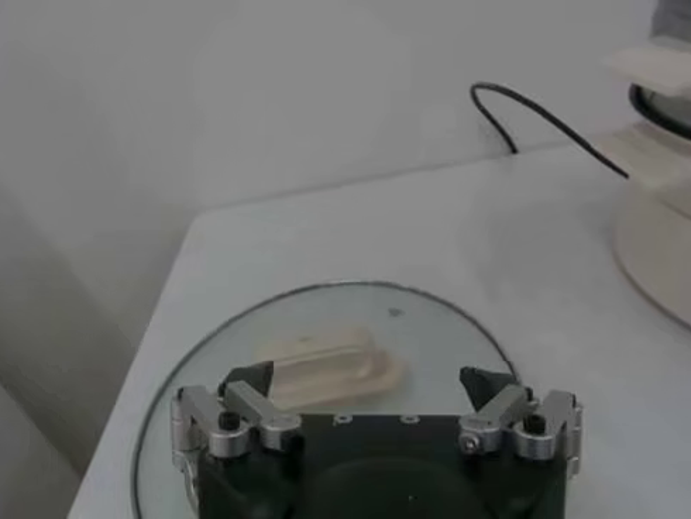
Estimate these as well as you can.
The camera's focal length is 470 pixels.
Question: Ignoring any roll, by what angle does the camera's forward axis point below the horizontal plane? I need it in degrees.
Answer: 34

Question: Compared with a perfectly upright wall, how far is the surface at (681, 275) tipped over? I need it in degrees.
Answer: 1

